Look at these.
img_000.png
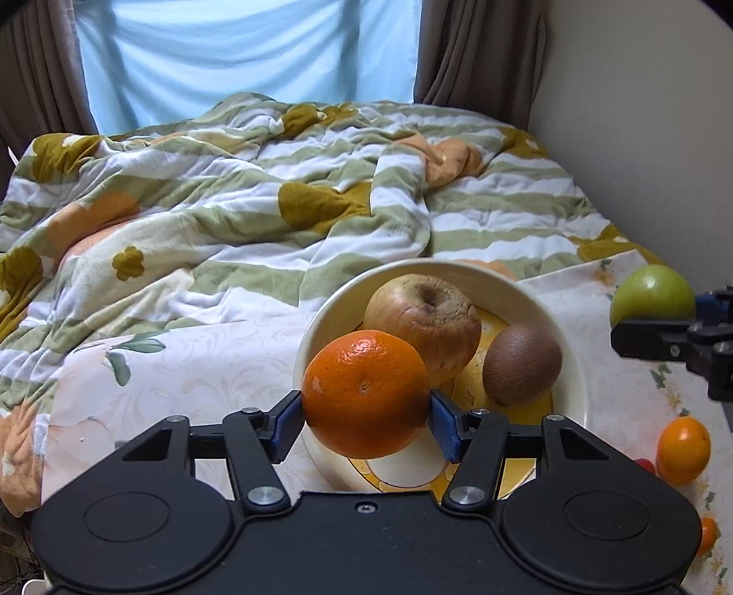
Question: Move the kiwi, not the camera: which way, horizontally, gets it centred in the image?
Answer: left

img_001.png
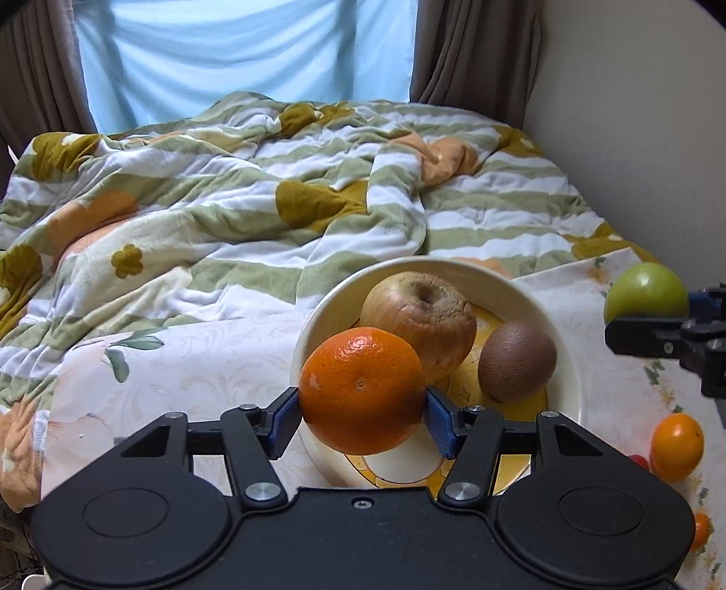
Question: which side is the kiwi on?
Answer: right

